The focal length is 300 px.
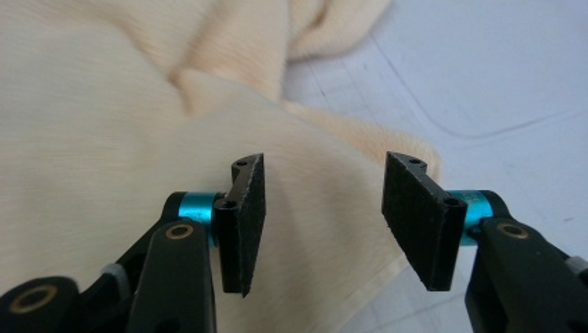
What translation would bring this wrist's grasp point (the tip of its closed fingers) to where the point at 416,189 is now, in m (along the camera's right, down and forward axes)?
(0.026, 0.000, -0.026)

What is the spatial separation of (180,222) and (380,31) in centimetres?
22.0

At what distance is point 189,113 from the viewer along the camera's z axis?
0.609 ft

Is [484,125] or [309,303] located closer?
[309,303]

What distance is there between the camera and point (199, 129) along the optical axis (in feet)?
0.59

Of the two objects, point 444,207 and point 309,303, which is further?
point 309,303

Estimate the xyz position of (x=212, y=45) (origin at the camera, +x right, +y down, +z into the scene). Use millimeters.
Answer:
(-54, -81, 201)

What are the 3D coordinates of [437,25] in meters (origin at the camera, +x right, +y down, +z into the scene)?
(0.114, -0.112, 0.238)

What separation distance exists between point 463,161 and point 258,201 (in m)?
0.14

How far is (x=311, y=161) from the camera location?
0.17 metres

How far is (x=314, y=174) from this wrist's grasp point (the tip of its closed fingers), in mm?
55

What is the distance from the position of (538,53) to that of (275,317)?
26.2 centimetres

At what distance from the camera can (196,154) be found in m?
0.17

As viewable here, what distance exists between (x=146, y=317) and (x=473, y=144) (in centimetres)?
19.6

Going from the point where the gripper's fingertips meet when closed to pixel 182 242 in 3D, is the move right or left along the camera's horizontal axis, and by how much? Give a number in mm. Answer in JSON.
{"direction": "left", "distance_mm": 33}

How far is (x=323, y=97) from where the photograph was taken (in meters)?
0.20

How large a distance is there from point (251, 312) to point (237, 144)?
0.290 feet

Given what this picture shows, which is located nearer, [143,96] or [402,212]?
[402,212]

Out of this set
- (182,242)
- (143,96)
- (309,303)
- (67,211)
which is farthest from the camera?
(143,96)

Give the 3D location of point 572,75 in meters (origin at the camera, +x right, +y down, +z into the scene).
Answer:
(0.199, -0.065, 0.214)

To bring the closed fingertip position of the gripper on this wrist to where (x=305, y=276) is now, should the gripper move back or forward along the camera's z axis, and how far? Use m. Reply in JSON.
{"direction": "forward", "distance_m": 0.022}

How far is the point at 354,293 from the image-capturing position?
0.13 metres

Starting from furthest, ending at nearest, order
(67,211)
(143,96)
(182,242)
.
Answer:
(143,96), (67,211), (182,242)

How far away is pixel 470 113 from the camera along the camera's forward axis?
0.645 feet

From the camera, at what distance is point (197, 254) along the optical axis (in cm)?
6.2

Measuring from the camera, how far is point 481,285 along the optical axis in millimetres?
67

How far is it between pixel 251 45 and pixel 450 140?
0.464 feet
